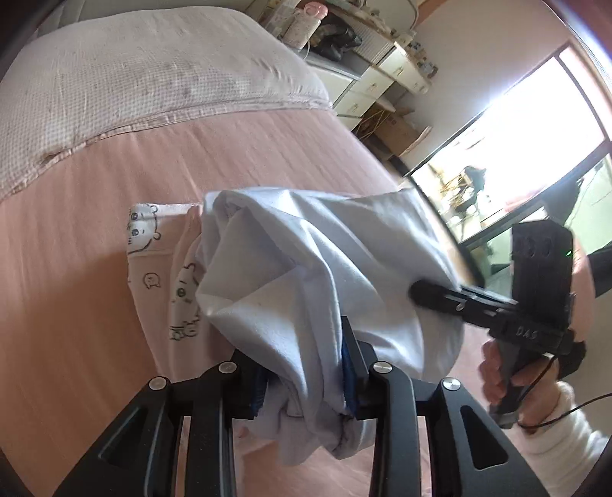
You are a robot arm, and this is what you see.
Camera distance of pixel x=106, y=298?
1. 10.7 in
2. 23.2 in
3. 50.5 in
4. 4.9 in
4.

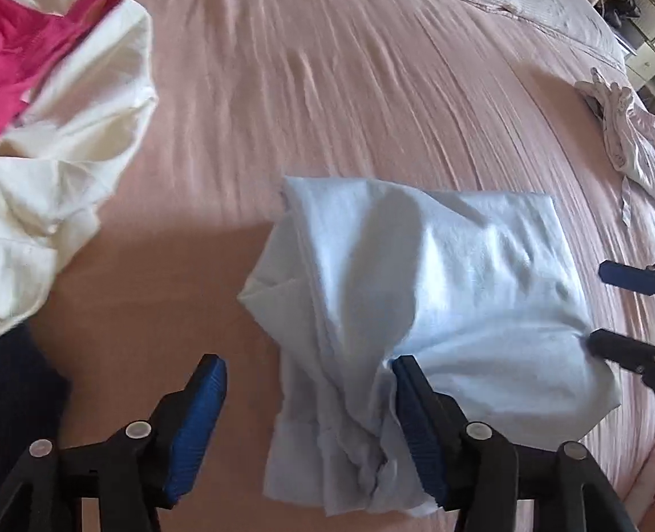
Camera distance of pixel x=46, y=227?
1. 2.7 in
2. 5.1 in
2.

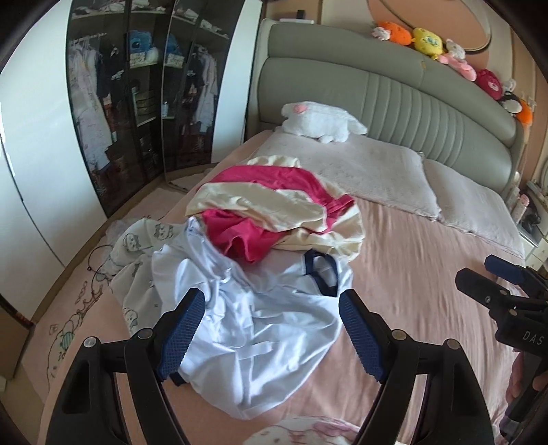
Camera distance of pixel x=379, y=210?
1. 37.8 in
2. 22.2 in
2.

